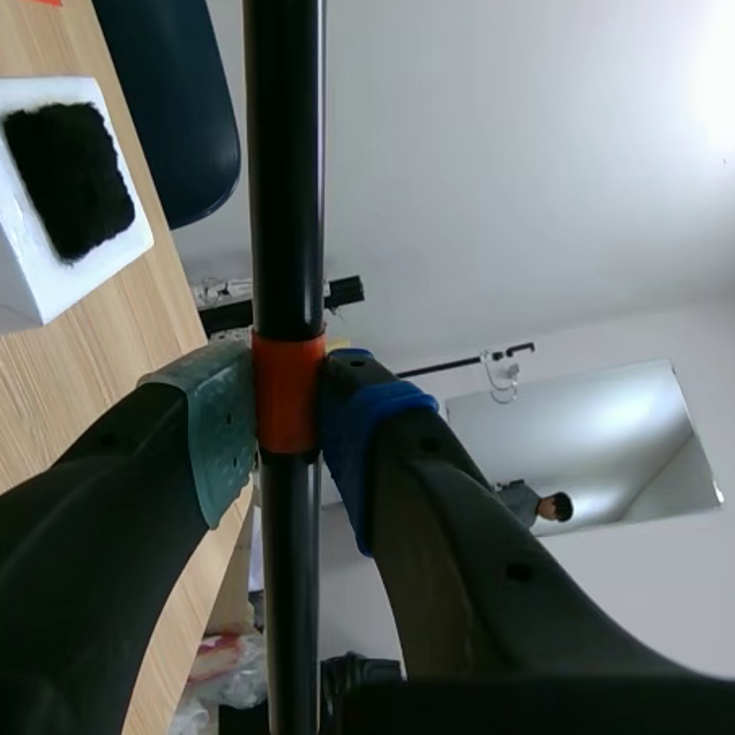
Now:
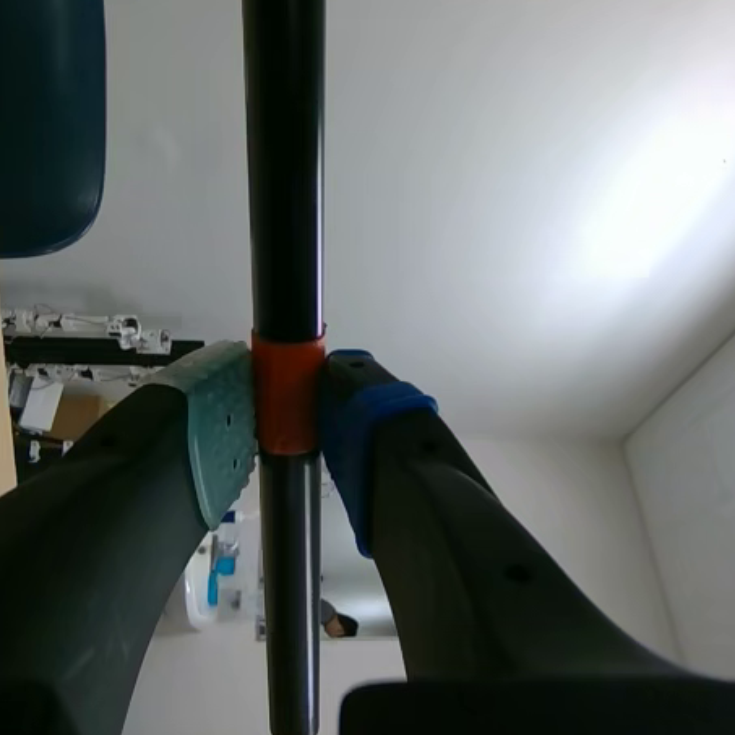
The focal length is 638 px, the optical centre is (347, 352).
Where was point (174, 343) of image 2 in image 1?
[331, 284]
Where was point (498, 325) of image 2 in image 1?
[658, 182]
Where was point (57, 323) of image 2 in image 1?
[225, 291]
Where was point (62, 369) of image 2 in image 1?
[239, 330]
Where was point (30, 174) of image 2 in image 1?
[176, 146]
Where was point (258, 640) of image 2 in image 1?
hidden
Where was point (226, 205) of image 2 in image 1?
[347, 135]
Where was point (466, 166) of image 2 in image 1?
[586, 16]
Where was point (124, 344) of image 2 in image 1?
hidden
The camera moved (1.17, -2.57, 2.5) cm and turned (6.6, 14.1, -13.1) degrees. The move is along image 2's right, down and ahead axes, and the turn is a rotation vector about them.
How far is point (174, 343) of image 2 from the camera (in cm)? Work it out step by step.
Match in image 1: (331, 284)
Lens distortion: small
Corrected for the turn = (331, 284) rotated by (-6.6, -14.1, 13.1) degrees = (180, 336)
Parallax in y = 336 − 343 = -7 px, too small to triangulate
Estimated depth ≈ 185.0 cm
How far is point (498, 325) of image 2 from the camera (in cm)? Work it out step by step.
Match in image 1: (658, 182)
Lens distortion: small
Corrected for the turn = (658, 182) rotated by (-6.6, -14.1, 13.1) degrees = (497, 319)
Parallax in y = 319 − 325 = -6 px, too small to triangulate
Estimated depth ≈ 204.2 cm
